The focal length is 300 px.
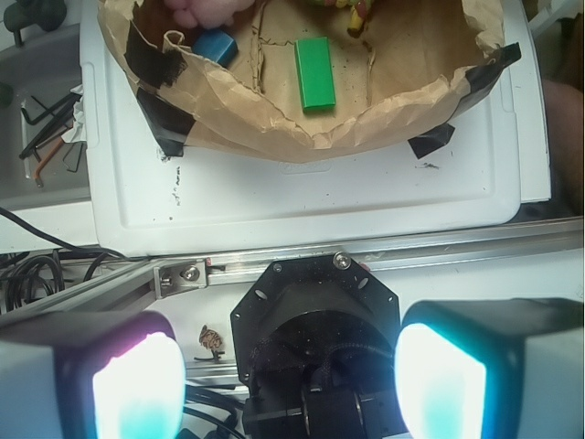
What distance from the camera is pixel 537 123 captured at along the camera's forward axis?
27.1 centimetres

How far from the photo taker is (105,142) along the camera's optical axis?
0.928ft

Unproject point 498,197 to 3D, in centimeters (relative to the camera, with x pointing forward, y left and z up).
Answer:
(27.4, -20.9, 2.4)

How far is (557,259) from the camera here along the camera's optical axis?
27.9 cm

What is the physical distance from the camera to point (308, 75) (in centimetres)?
26.4

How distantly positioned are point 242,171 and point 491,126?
24.2 cm

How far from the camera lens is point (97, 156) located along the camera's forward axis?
284mm

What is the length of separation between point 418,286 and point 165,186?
25.9 centimetres

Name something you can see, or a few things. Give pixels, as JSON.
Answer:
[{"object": "blue block", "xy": [213, 43]}, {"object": "metal rail", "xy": [440, 252]}]

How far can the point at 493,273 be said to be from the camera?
0.28 metres

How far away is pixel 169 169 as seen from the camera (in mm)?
286

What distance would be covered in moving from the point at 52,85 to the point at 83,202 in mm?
133

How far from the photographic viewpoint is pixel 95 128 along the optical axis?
11.11 inches

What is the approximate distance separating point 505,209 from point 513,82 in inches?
4.97

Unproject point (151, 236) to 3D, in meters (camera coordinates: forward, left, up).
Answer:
(0.285, 0.121, -0.013)
